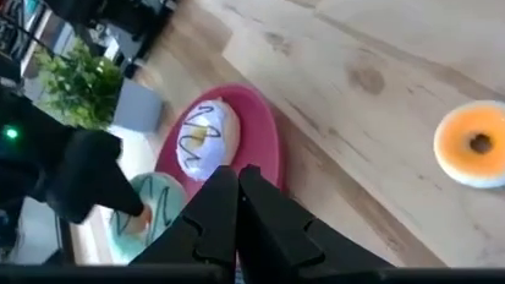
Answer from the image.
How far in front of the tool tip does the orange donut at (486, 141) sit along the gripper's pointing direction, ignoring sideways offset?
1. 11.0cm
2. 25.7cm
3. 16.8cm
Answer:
1
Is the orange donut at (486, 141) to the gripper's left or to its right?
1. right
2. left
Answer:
1
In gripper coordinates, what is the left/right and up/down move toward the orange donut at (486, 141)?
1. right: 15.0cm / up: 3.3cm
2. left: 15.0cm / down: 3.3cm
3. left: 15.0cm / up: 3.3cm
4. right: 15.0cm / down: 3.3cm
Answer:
4
